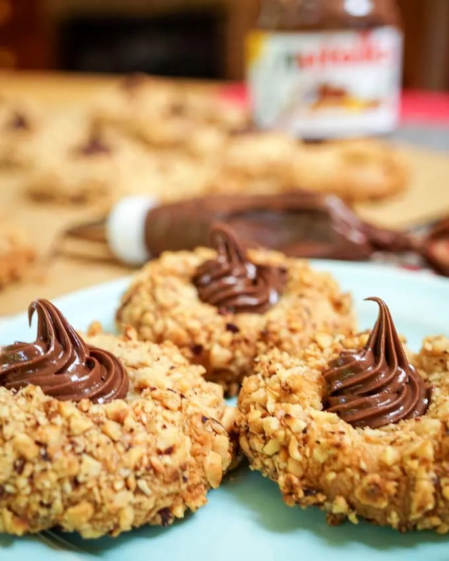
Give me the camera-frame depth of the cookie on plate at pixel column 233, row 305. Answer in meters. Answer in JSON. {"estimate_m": 0.242}
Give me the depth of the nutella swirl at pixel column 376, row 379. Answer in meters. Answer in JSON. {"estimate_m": 0.208}
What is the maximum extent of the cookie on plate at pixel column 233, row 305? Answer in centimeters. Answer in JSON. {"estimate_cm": 5.3}
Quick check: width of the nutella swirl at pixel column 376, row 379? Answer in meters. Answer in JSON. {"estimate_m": 0.021}
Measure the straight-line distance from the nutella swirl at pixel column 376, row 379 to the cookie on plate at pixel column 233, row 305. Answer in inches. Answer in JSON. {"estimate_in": 1.8}
